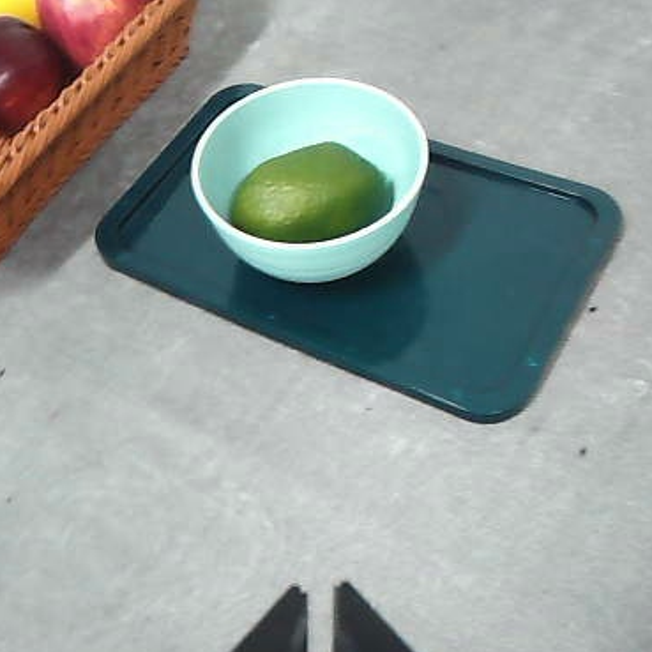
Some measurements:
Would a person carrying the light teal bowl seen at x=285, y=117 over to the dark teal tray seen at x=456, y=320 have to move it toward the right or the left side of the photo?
right
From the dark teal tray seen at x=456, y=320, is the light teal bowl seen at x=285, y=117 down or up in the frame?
up
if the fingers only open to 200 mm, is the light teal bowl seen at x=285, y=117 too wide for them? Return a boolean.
false
